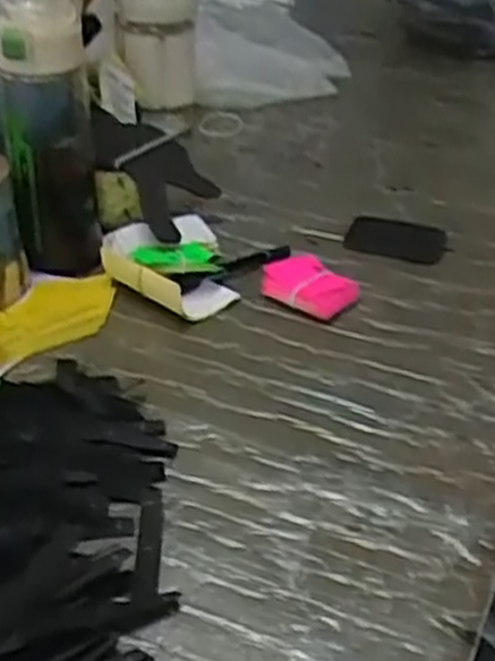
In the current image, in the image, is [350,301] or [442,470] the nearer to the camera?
[442,470]

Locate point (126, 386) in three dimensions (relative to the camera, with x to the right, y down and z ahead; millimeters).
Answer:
(-87, 41, 645)

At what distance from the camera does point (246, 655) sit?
45.5 centimetres

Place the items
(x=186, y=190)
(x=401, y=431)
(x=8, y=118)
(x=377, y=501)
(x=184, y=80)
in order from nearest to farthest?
(x=377, y=501)
(x=401, y=431)
(x=8, y=118)
(x=186, y=190)
(x=184, y=80)

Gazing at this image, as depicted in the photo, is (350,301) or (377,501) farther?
(350,301)

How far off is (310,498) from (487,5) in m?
0.863

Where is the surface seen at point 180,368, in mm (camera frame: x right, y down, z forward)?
(-50, 29, 665)

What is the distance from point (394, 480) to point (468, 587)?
0.309 ft

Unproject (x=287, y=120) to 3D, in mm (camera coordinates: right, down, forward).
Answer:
(43, -233, 1058)

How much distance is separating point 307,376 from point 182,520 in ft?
0.568

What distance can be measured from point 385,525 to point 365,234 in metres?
0.375

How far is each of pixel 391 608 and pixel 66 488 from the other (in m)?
0.202

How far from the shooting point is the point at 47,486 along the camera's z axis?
521 millimetres

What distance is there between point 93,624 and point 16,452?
130 millimetres

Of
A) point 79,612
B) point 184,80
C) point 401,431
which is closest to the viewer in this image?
point 79,612

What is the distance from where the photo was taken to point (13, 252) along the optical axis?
0.716 metres

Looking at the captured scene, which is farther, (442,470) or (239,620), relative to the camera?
(442,470)

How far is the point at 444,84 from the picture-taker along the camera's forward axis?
1166 mm

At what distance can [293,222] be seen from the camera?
0.854 metres

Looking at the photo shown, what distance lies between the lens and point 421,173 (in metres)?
0.931

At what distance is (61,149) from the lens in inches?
30.30

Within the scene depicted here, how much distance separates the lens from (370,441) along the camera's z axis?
606 millimetres

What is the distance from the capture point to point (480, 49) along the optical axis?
3.974ft
